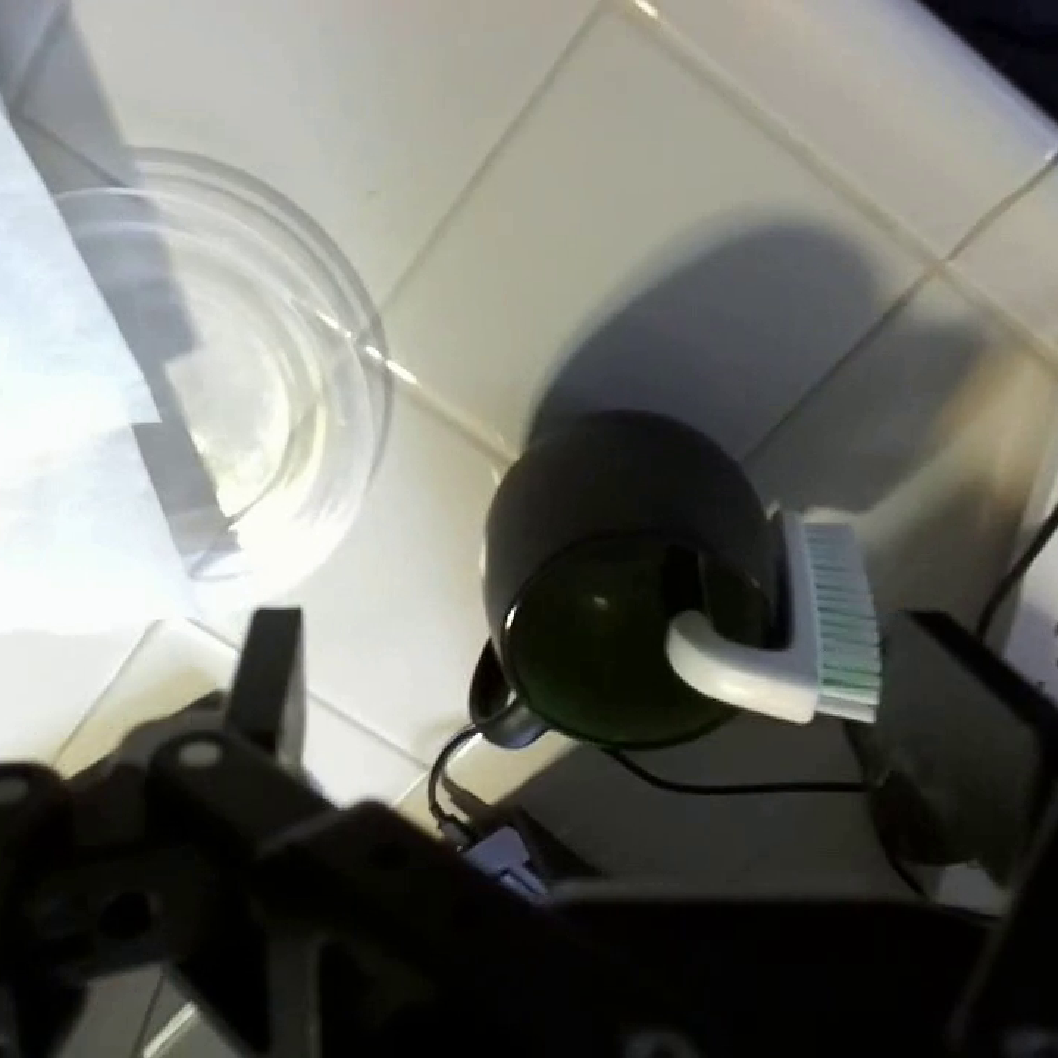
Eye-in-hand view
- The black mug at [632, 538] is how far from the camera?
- 34 cm
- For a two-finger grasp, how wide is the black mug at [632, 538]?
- 10 cm
